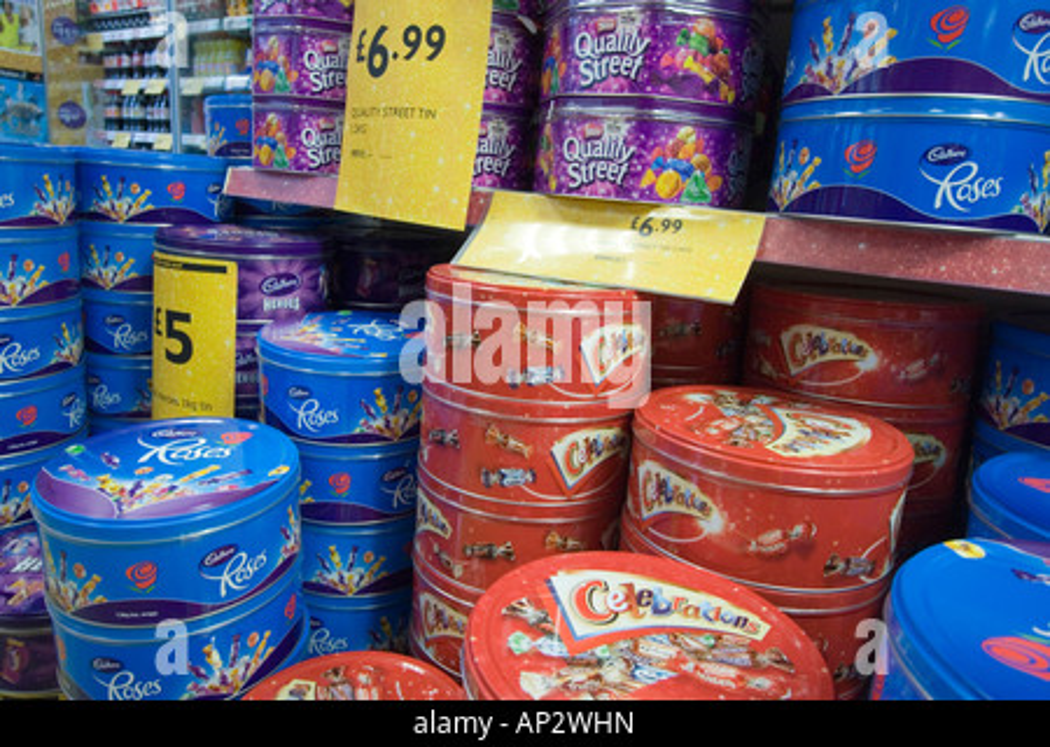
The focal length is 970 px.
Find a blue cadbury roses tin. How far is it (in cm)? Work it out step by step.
Position in the image: (166, 519)
Endpoints: (45, 552), (295, 486)
Size in pixels = sqrt((295 - 45)^2 + (552 - 486)^2) = 259 px
Actual size: about 22.8 cm
Depth = focal length * actual size / size in pixels = 970 * 22.8 / 259 = 85.4 cm
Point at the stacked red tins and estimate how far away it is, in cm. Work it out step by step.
Position in the image: (519, 437)
Endpoints: (444, 666), (561, 283)
Size in pixels = sqrt((561 - 444)^2 + (666 - 283)^2) = 400 px
Actual size: about 38.3 cm
Depth = focal length * actual size / size in pixels = 970 * 38.3 / 400 = 92.9 cm
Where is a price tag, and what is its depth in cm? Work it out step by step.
Position in the image: (617, 243)
Endpoints: (472, 234), (754, 255)
Size in pixels = sqrt((754 - 472)^2 + (255 - 234)^2) = 283 px
Actual size: about 27.4 cm
Depth = focal length * actual size / size in pixels = 970 * 27.4 / 283 = 93.9 cm
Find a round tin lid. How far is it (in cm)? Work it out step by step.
Position in the image: (633, 636)
Endpoints: (470, 622), (820, 654)
Size in pixels = sqrt((820 - 470)^2 + (654 - 622)^2) = 351 px
Actual size: about 25.5 cm
Depth = focal length * actual size / size in pixels = 970 * 25.5 / 351 = 70.5 cm
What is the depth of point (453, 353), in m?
0.93
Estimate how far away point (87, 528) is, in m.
0.81
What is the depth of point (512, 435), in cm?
91.4
